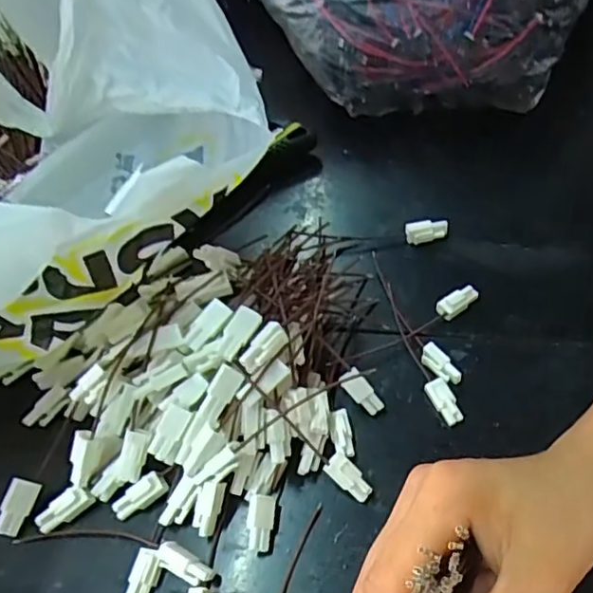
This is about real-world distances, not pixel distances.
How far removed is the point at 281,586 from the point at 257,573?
13 millimetres

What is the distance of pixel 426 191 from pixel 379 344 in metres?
0.128

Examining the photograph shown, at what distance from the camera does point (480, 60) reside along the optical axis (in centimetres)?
39.7

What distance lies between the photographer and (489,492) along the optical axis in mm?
184

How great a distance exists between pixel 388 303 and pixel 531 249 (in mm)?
97

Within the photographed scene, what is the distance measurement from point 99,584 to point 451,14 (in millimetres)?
366

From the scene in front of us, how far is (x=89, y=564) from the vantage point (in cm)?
27.8

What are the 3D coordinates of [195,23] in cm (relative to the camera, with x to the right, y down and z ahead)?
(-3.7, -11.4, 31.2)

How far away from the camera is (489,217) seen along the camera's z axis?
371mm

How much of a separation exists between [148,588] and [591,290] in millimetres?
278

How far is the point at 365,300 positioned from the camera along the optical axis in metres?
0.341

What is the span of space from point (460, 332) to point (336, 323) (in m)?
0.069

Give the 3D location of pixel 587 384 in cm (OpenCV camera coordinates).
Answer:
(15.6, 4.6, 28.6)

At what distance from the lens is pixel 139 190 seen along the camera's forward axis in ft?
0.864

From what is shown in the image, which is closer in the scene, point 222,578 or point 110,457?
point 222,578

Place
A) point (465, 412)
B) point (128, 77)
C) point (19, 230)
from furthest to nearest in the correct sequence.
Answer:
point (128, 77) > point (465, 412) > point (19, 230)

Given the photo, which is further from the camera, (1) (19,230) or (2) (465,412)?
(2) (465,412)

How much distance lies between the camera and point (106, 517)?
28.8 cm

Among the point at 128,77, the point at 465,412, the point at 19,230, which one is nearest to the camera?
the point at 19,230

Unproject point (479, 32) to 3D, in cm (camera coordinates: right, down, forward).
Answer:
(11.8, -15.8, 38.8)

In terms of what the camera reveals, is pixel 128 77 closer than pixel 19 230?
No

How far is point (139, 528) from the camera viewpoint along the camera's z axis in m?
0.284

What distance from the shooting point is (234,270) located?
313mm
